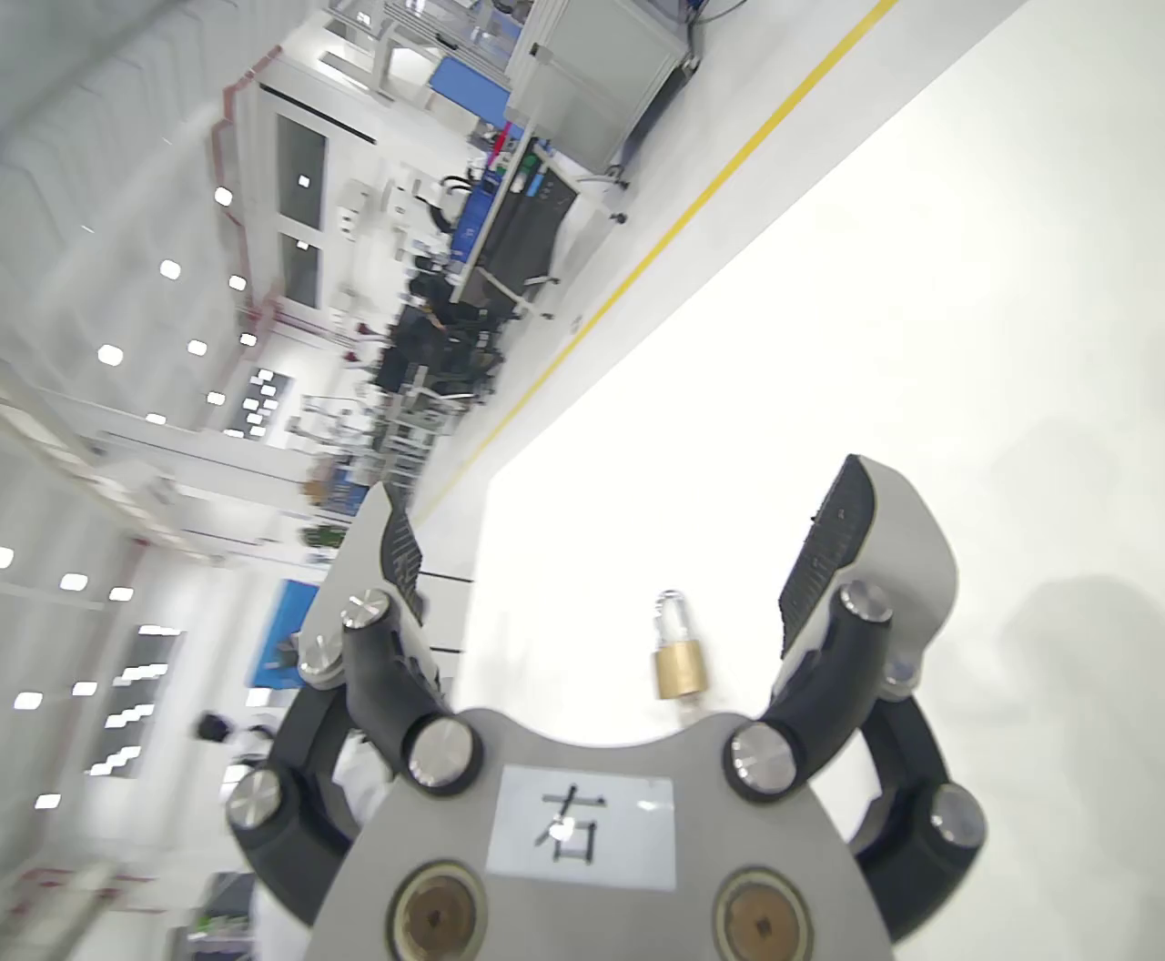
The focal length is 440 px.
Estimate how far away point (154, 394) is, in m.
4.58
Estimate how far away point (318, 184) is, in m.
5.25
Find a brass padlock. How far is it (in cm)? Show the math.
Location: (681, 675)
Edges: (673, 591), (683, 697)
Size in pixels = sqrt((683 - 673)^2 + (697 - 591)^2) = 106 px
True size ≈ 7.6 cm
Distance = focal length * true size / size in pixels = 440 * 7.6 / 106 = 31.5 cm
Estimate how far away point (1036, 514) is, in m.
0.17
